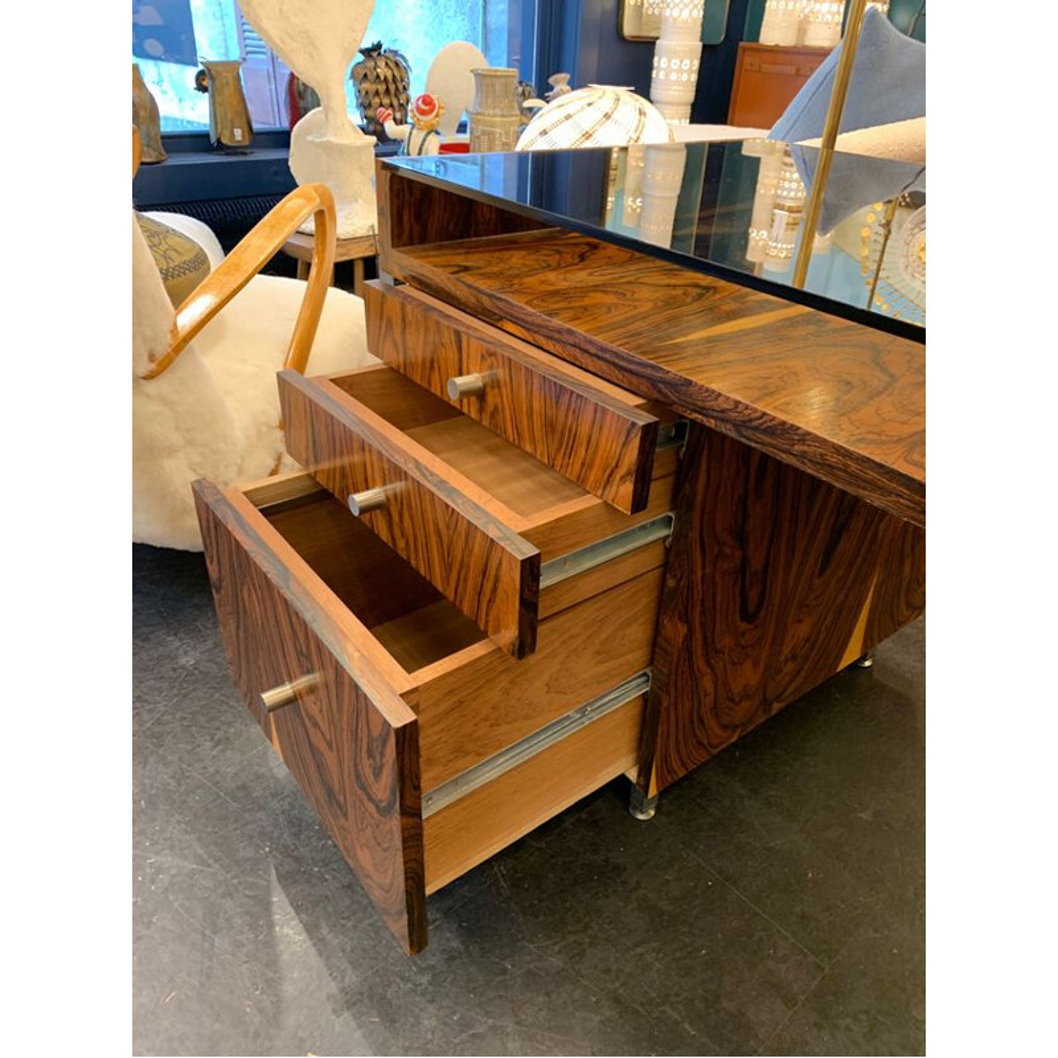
At what distance from the camera does the surface at x=224, y=201 appear? A rough figure will do. ~3.5 m
Estimate the distance from the camera to the pineapple sculpture @ x=381, y=86. A rough figure will do. ~3.5 m
hey which is further back, the blue cushion or the surface at x=663, y=749 The blue cushion
Relative to the camera, is the small clown figurine farther off than the surface at x=512, y=603? Yes
If you measured straight from the blue cushion @ x=868, y=85 to the pineapple sculpture @ x=381, y=86 with a ruler, what would you get? A rough figure will do. ~1.4 m
Checking: how far is the surface at x=203, y=776 from my camera right now? A rough figure will do. ~2.0 m
How far is the small clown figurine @ x=418, y=126 from the surface at x=512, y=603? A rough figure will do. ~1.9 m
